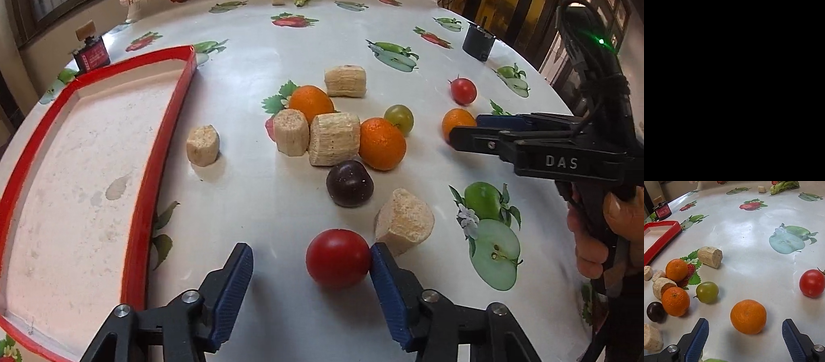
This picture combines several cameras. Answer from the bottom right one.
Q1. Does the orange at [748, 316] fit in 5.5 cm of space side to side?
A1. Yes

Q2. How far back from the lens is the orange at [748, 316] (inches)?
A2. ~4.9 in

